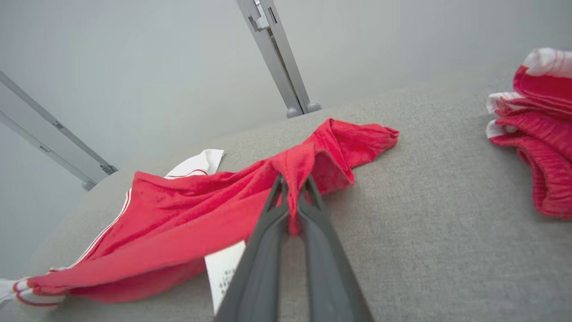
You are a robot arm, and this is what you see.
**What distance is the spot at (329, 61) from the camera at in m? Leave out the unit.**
0.578

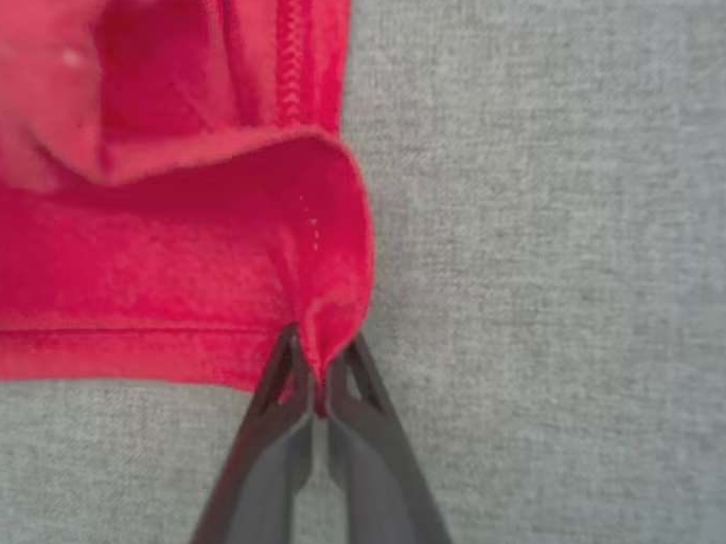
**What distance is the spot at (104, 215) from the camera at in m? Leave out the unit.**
0.101

